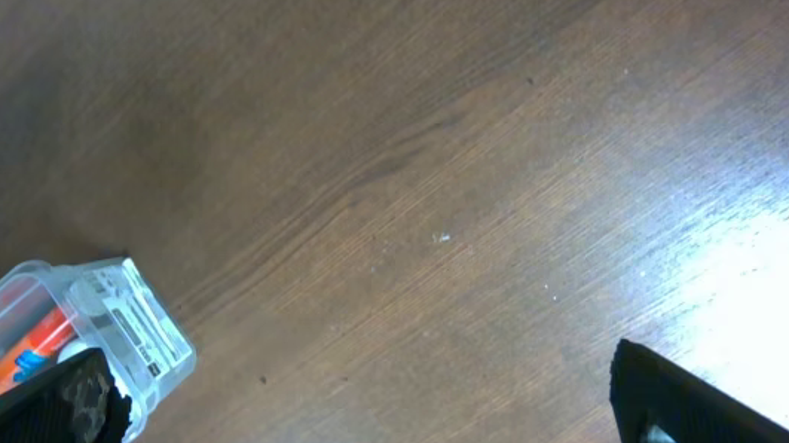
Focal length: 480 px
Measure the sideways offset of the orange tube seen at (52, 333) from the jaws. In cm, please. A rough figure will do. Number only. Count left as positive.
23
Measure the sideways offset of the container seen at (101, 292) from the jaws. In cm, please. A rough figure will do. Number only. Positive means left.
18
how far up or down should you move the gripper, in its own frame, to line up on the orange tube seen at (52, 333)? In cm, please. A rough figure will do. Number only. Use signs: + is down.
18
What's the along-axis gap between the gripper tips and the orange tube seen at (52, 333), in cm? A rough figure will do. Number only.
23
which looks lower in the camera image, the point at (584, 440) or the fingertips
the point at (584, 440)
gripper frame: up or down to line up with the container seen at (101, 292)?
down
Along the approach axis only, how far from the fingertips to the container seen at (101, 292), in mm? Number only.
214
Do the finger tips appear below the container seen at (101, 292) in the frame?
yes
